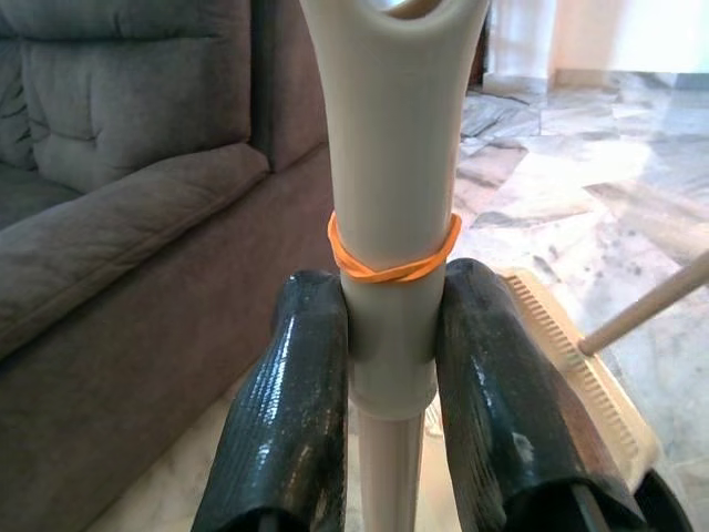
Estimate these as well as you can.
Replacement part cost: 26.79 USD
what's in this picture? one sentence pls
A gripper with two black fingers is holding a pale, off-white handle with an orange band around it, in a room with a sofa and a marble-look floor.

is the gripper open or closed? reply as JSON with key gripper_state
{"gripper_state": "closed"}

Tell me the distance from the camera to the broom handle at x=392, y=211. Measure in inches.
Around 2.8 inches

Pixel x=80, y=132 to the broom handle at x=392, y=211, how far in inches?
Around 41.8 inches

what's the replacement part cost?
26.79 USD

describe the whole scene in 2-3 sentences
Two shiny black gripper fingers are on either side of an upright off-white handle that has an orange band wrapped around it. A grey-brown upholstered sofa is on the left, and a pale broom-like head with a stick attached is on the right. The floor is marble-look tile, brightly lit toward the back.

